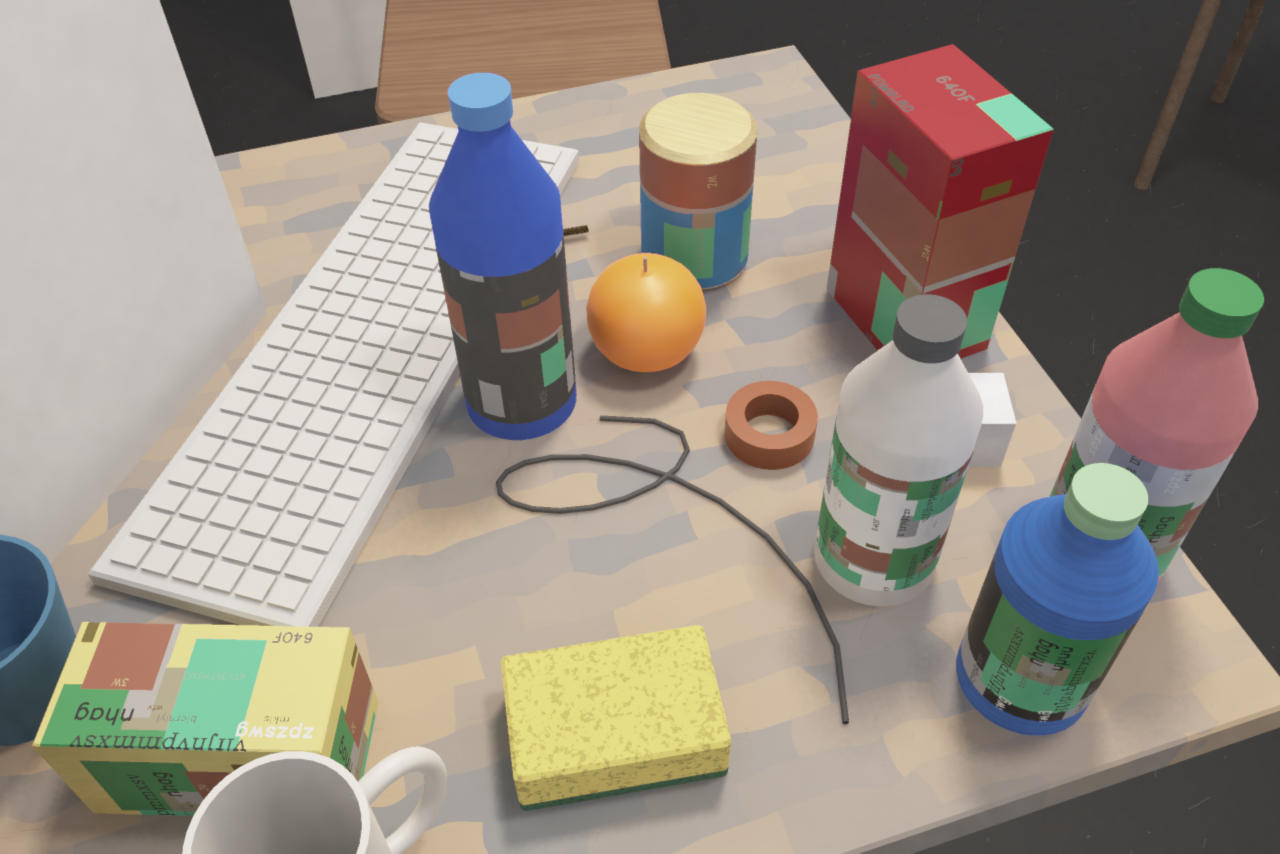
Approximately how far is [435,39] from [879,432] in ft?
4.83

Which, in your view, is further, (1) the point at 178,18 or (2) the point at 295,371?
(1) the point at 178,18

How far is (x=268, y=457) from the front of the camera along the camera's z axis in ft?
2.19

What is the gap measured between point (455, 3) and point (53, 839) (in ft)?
5.22

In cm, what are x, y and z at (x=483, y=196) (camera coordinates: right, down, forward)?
(-7.7, -11.4, 57.2)

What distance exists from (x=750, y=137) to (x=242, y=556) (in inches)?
15.20

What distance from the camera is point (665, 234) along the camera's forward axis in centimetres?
74.7

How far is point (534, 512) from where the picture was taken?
0.66m

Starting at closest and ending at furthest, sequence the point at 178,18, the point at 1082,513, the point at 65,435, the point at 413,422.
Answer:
the point at 1082,513
the point at 65,435
the point at 413,422
the point at 178,18

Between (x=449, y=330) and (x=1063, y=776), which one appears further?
(x=449, y=330)

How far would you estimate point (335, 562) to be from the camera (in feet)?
2.04

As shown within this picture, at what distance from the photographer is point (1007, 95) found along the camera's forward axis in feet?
2.08

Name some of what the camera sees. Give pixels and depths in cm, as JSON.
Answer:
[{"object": "box", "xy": [199, 709], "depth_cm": 50.2}, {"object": "can", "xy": [698, 184], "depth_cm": 71.0}]

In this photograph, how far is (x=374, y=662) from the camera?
0.60 metres

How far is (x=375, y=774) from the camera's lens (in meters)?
0.46

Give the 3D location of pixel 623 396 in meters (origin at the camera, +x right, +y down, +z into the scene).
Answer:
(-0.010, -0.019, 0.718)

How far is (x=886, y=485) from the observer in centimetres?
54.1

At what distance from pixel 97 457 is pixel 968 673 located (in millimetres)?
488
